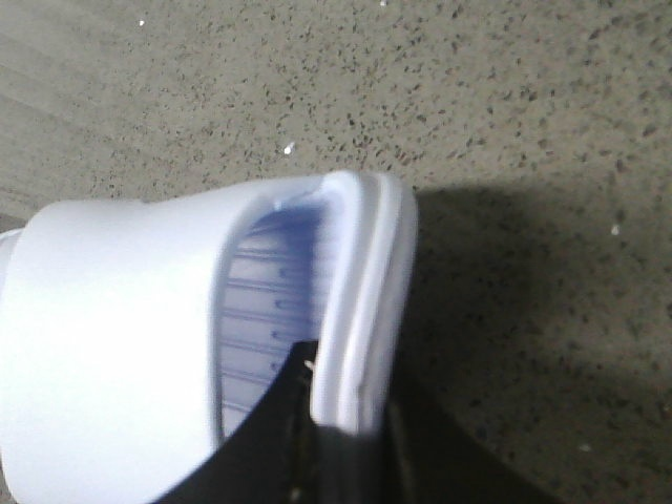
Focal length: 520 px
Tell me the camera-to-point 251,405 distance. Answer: I'd say 16.0 cm.
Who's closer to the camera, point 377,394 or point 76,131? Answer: Point 377,394 is closer to the camera.
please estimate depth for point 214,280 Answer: 11.5 cm, roughly.
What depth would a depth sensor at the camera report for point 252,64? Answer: Approximately 25.9 cm.
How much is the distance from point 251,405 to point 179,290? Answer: Looks like 5.9 cm.
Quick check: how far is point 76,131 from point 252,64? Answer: Around 20.2 cm.
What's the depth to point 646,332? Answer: Close to 12.0 cm.
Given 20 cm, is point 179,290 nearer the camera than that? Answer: yes
